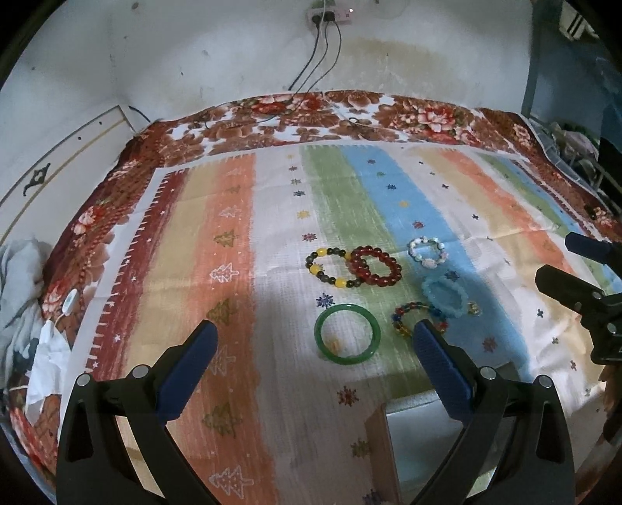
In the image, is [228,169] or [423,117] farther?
[423,117]

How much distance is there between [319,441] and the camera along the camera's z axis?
175mm

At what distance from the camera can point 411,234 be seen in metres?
0.370

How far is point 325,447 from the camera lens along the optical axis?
0.561ft

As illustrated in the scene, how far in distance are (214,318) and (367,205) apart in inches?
12.54

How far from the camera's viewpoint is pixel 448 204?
1.398ft

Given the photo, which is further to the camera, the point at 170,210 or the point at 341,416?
the point at 170,210

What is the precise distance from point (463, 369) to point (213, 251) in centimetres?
35.8

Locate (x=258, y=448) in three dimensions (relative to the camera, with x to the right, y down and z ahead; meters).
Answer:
(-0.054, 0.181, 0.167)

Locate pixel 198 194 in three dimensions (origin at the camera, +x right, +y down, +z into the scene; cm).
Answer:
(-25.6, -13.5, 46.5)

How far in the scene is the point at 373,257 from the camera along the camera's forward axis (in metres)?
0.333

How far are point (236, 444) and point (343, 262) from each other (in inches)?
10.44

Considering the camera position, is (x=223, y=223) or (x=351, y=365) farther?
(x=223, y=223)

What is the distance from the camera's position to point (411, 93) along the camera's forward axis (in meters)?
0.845

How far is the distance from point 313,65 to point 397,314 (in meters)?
0.988

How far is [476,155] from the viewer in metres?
0.636

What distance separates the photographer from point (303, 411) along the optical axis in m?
0.197
